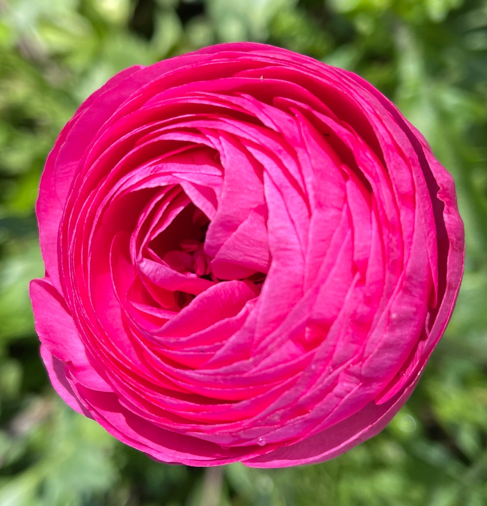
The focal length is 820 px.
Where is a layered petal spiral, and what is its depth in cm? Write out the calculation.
Position in the image: (243, 258)
Opposite edges: (34, 310), (455, 201)
Apparent span = √((455 - 34)² + (310 - 201)²) = 435 px
Physical span ≈ 7.7 cm
Depth = focal length × physical span / apparent span = 820 × 7.7 / 435 = 14.5 cm
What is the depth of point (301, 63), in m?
0.14
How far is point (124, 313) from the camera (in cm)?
15.3
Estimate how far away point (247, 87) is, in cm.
14.8
